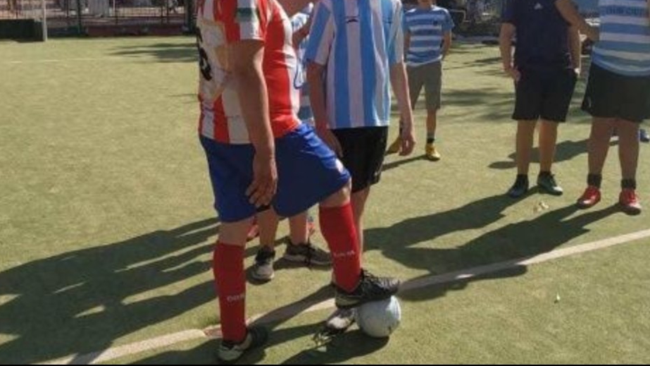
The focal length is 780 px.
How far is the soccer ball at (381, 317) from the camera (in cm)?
353.3
